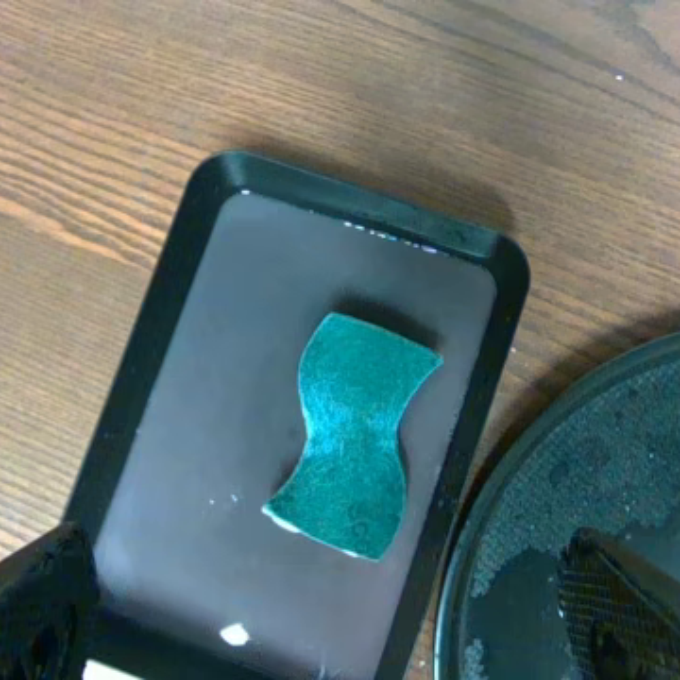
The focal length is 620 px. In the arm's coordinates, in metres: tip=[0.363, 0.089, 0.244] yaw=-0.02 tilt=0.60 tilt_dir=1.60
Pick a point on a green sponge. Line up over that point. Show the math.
Green sponge: pixel (363, 369)
Spot straight below the gripper: (338, 468)
Error right in the picture ≈ 0.013 m
Error up in the picture ≈ 0.051 m
Picture right, in the arm's axes = (cos(yaw), sin(yaw)) = (cos(-0.02), sin(-0.02)) = (1.000, -0.020)
Picture up, in the arm's axes = (-sin(yaw), cos(yaw)) = (0.020, 1.000)
Move = error right * picture right + error up * picture up = 0.013 * (1.000, -0.020) + 0.051 * (0.020, 1.000) = (0.014, 0.051) m
Goal = tip + move = (0.363, 0.089) + (0.014, 0.051) = (0.377, 0.140) m
Distance to move = sqrt(0.014^2 + 0.051^2) = 0.053 m
Lined up before moving (within 0.02 m)? 0.053 >= 0.02, so no
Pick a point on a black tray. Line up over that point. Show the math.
Black tray: pixel (291, 248)
Spot straight below the gripper: (338, 468)
Error right in the picture ≈ -0.028 m
Error up in the picture ≈ 0.124 m
Picture right, in the arm's axes = (cos(yaw), sin(yaw)) = (cos(-0.02), sin(-0.02)) = (1.000, -0.020)
Picture up, in the arm's axes = (-sin(yaw), cos(yaw)) = (0.020, 1.000)
Move = error right * picture right + error up * picture up = -0.028 * (1.000, -0.020) + 0.124 * (0.020, 1.000) = (-0.026, 0.125) m
Goal = tip + move = (0.363, 0.089) + (-0.026, 0.125) = (0.337, 0.214) m
Distance to move = sqrt((-0.026)^2 + 0.125^2) = 0.128 m
Lined up before moving (within 0.02 m)? 0.128 >= 0.02, so no
